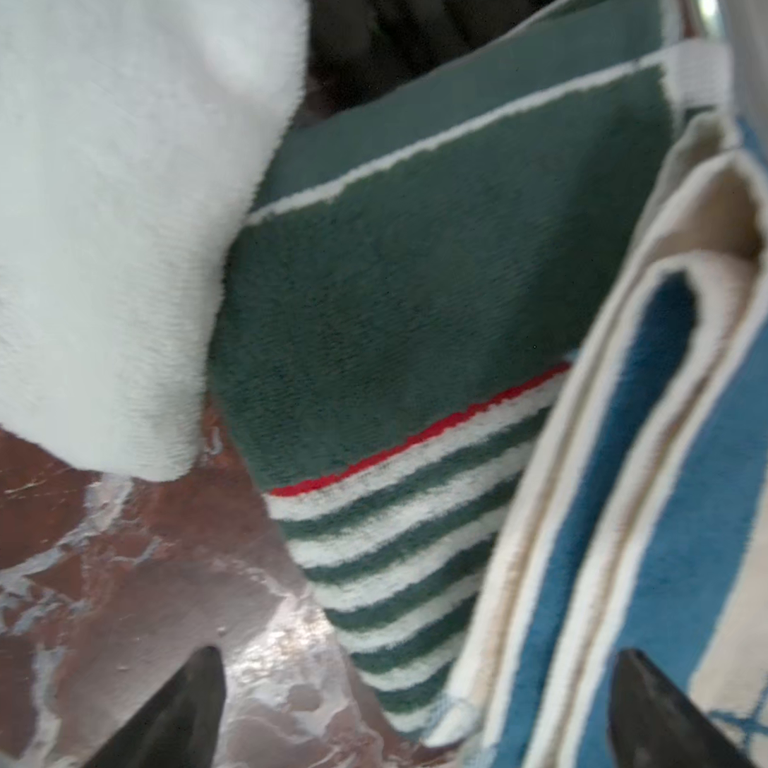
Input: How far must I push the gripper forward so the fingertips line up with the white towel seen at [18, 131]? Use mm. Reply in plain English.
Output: About 58 mm along the axis.
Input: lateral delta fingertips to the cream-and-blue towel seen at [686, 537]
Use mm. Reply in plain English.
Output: Should be 71 mm right.
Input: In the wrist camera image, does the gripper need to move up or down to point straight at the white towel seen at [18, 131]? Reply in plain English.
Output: Shift up, then it points at the white towel seen at [18, 131].
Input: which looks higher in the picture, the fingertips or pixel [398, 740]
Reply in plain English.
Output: The fingertips are higher in the picture.
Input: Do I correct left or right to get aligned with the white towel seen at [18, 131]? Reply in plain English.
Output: left
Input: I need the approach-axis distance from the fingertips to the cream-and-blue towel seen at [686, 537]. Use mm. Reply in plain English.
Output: Around 36 mm forward.
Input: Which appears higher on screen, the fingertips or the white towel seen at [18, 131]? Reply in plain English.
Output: The white towel seen at [18, 131] is higher in the image.
